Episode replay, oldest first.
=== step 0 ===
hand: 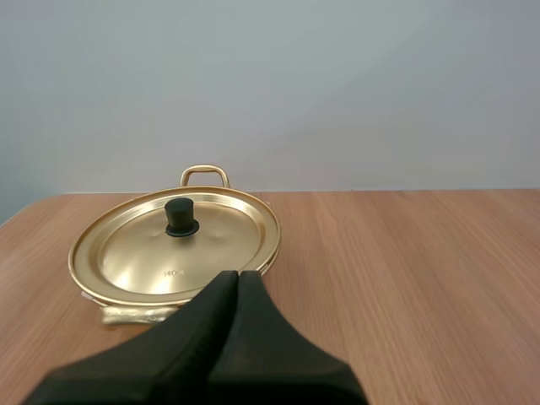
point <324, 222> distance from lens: 43.0 cm
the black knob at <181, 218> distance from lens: 25.8 cm
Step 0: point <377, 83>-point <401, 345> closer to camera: Point <401, 345>
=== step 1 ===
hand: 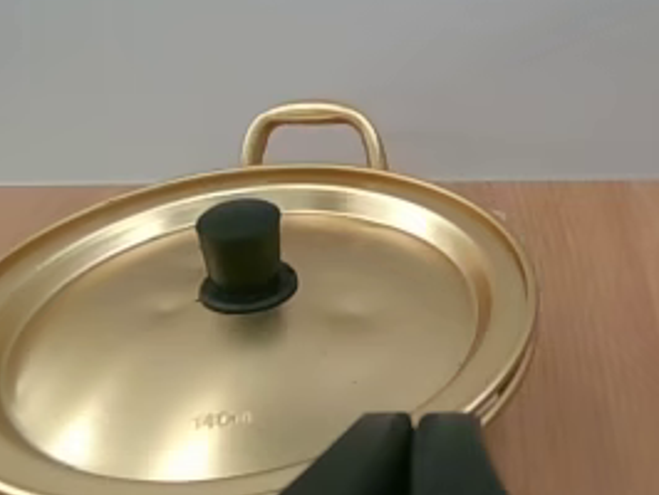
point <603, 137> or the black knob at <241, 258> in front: The black knob at <241, 258>
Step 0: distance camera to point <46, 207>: 46.6 cm
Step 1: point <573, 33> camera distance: 45.0 cm
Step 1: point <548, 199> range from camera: 47.5 cm
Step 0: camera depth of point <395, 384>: 23.7 cm
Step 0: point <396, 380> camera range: 23.9 cm
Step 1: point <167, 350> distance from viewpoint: 26.6 cm
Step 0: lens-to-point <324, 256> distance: 36.7 cm
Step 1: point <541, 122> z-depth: 47.8 cm
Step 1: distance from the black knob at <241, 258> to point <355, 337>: 3.7 cm
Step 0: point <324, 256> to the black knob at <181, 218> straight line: 17.5 cm
